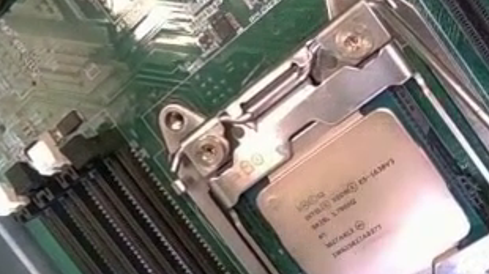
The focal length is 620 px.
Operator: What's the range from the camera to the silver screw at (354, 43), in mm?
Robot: 145 millimetres
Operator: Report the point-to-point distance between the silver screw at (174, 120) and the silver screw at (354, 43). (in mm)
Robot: 53 millimetres
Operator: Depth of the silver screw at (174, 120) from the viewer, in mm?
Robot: 170 millimetres
